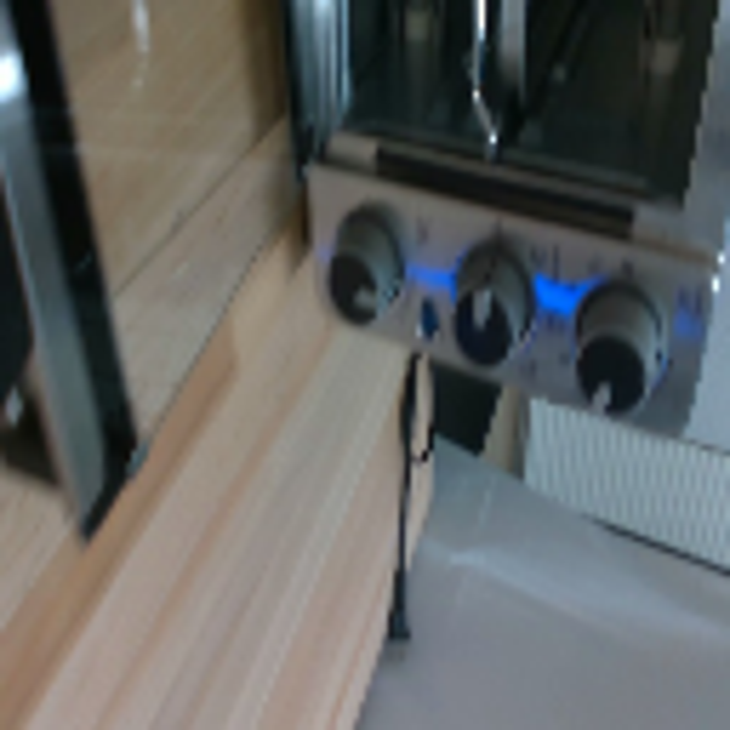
Operator: what is distance of point (607, 578) to the camera
Report lengths in meters. Digits only.
Robot: 0.808
Operator: Which object lies further away from the lens, point (333, 527) or point (407, 618)?
Robot: point (407, 618)
Operator: For this image, determine the depth of point (402, 71). Report lengths in meters. Digits only.
Robot: 0.379
